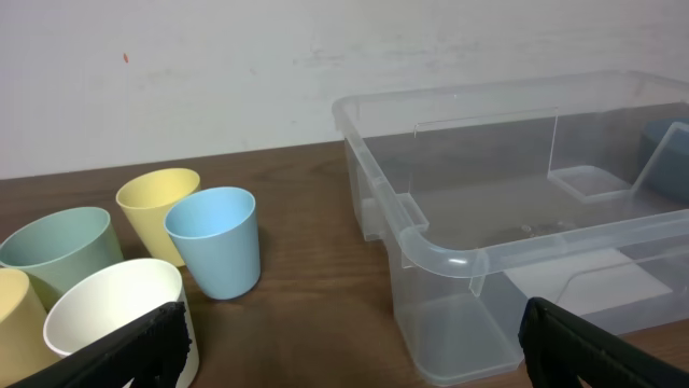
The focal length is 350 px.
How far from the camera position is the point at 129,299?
253 mm

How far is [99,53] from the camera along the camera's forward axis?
19.36 inches

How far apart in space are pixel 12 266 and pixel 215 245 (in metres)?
0.137

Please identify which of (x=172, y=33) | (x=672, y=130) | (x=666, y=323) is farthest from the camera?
(x=172, y=33)

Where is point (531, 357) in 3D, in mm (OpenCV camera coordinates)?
(44, 39, 82)

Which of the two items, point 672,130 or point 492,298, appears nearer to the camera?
point 492,298

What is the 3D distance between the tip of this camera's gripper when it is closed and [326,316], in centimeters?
22.0

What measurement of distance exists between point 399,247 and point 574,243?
0.280 feet

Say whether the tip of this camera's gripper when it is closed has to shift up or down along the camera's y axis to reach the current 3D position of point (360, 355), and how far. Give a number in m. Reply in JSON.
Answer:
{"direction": "down", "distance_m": 0.090}

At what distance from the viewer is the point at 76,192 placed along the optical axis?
20.09 inches

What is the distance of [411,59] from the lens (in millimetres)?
568

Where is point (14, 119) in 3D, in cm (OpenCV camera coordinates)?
(-49.6, -11.3, 51.7)

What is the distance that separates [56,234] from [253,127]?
33.0cm

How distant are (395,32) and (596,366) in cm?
55.7

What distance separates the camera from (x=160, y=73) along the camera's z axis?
0.518m

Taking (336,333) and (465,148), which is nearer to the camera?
(336,333)

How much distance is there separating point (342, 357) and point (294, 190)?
0.863 feet

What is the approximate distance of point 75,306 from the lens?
22.8 cm

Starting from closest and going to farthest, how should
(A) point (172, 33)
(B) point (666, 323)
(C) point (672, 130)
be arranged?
(B) point (666, 323) → (C) point (672, 130) → (A) point (172, 33)

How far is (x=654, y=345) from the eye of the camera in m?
0.262

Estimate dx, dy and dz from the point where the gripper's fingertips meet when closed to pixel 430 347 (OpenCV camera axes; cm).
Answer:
(5.5, 6.5, 13.0)

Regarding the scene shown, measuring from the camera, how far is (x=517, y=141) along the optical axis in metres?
0.445

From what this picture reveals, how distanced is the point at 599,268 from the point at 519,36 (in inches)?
19.78

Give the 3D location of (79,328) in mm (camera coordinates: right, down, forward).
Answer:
(-176, 87, 227)

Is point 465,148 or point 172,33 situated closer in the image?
point 465,148

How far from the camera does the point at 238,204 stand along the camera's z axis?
1.061 feet

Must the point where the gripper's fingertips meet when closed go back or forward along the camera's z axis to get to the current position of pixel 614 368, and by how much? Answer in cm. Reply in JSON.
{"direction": "back", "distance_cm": 3.4}
